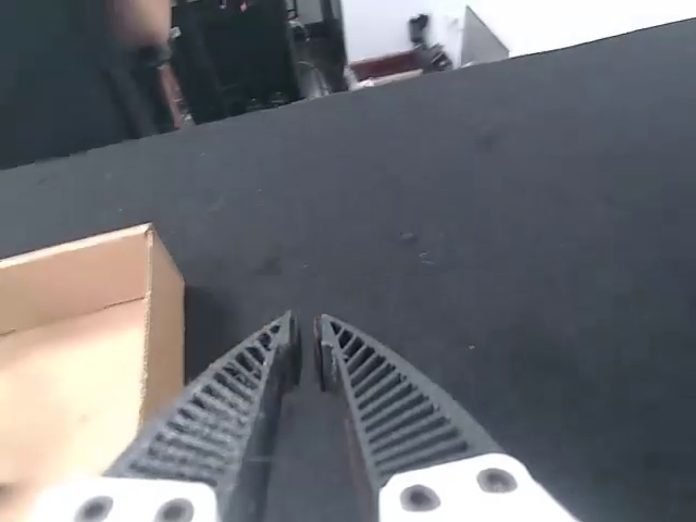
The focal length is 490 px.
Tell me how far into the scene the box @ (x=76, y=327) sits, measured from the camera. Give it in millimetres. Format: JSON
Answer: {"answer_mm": 289}
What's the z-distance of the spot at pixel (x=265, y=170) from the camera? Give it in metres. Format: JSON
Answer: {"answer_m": 0.360}
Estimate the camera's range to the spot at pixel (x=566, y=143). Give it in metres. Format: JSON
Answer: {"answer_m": 0.326}
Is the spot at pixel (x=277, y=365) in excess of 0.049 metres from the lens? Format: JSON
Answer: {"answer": true}
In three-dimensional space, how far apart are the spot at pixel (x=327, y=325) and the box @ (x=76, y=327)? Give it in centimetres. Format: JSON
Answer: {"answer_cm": 22.2}
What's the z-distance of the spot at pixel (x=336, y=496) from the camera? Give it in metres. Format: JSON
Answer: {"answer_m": 0.213}
